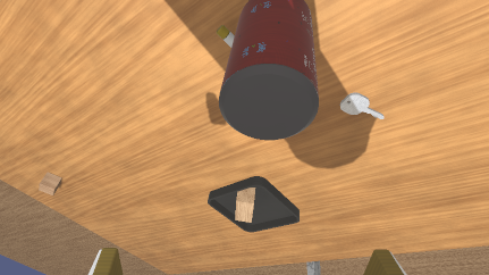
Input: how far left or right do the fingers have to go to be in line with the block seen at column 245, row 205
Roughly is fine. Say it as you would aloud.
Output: Right by forty-one millimetres
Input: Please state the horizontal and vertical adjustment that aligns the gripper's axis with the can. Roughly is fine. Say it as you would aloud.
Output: Right by twenty-two millimetres; up by fifty-six millimetres
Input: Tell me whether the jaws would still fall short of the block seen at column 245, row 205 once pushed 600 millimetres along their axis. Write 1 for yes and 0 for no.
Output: 0
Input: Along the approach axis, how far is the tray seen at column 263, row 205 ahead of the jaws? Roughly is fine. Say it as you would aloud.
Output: Two hundred ninety-seven millimetres
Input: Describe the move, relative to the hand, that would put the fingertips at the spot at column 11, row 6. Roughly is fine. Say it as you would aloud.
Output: Left by two hundred twenty-five millimetres; up by seventy millimetres; forward by two hundred sixty-five millimetres
